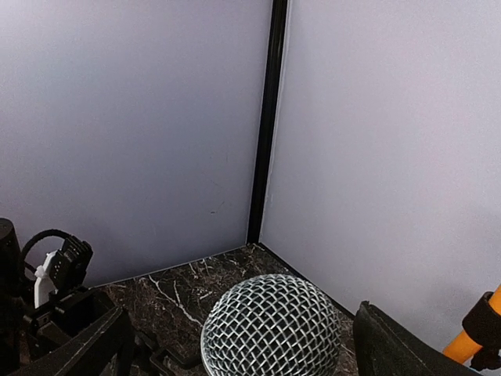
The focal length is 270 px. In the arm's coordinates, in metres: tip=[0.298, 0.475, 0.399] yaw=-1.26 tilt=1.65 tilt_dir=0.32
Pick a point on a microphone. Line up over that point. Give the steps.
Microphone: pixel (274, 324)
Where the gripper would land: (244, 324)
Offset right in the image ≈ 0.006 m
Offset up in the image ≈ -0.016 m
Image right, in the arm's axes = (cos(yaw), sin(yaw)) = (cos(-1.26), sin(-1.26)) = (0.306, -0.952)
Image up, in the arm's axes = (-sin(yaw), cos(yaw)) = (0.952, 0.306)
Move = offset right × image right + offset up × image up = 0.006 × (0.306, -0.952) + (-0.016) × (0.952, 0.306) = (-0.013, -0.011) m
New position = tip + move = (0.298, 0.475) + (-0.013, -0.011) = (0.285, 0.464) m
Distance to move = √((-0.013)² + (-0.011)²) = 0.017 m
Lined up before the move (within 0.02 m)? 0.017 < 0.02, so yes
